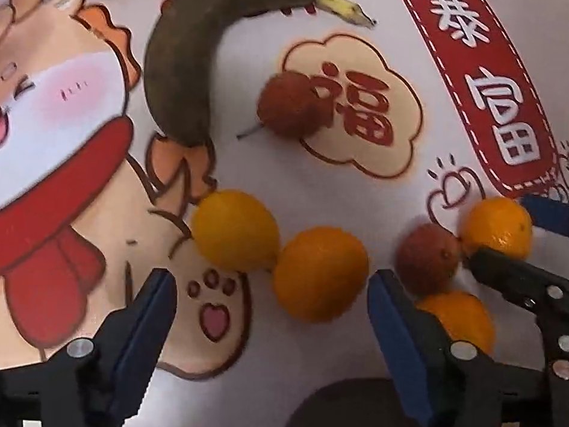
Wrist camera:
(1) Is the right half of the image free of the dark banana?
Solution: Yes
(2) If the small red fruit at (288, 105) and the dark banana exchange spots in this image, where does the small red fruit at (288, 105) sit relative to the dark banana, left or right?
Solution: Left
